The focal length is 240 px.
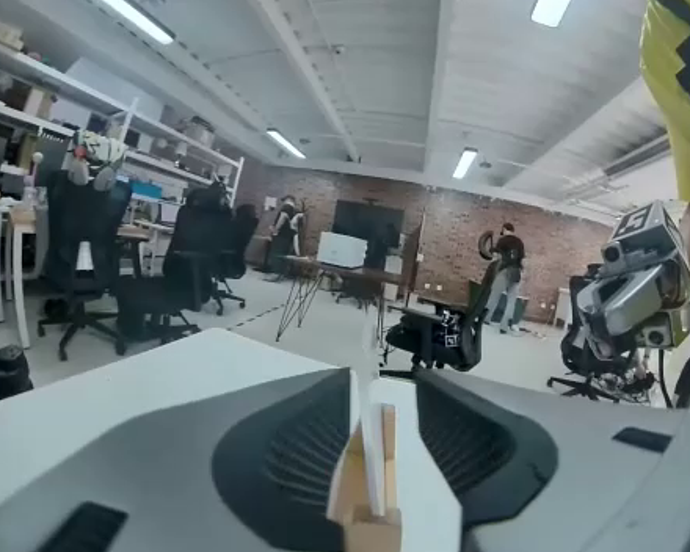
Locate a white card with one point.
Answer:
(375, 452)

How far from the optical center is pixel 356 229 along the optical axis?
4.186 metres

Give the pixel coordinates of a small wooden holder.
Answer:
[372,535]

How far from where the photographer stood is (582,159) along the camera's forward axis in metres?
2.215

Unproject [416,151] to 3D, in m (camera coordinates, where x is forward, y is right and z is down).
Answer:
(3.840, 1.266, -2.299)

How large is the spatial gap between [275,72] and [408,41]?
1784mm

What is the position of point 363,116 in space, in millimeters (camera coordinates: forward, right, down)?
(3170, 209, -2449)

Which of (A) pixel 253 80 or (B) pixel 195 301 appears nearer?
(B) pixel 195 301

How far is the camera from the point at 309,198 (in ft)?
16.851

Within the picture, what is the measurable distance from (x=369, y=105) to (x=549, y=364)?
161.45 inches

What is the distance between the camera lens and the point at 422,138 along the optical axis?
340.1 cm

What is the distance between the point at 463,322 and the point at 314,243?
4243mm

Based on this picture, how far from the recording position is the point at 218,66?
2.339 m

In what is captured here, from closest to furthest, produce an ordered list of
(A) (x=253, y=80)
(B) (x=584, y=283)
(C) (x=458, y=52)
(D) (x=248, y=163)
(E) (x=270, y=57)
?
(B) (x=584, y=283) → (C) (x=458, y=52) → (E) (x=270, y=57) → (A) (x=253, y=80) → (D) (x=248, y=163)

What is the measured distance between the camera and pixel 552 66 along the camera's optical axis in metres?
1.128

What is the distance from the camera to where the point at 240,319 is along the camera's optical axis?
2365 mm

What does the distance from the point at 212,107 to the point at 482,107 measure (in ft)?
13.350

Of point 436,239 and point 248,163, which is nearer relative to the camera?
point 436,239

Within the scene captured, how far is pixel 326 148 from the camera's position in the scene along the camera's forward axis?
463.2cm
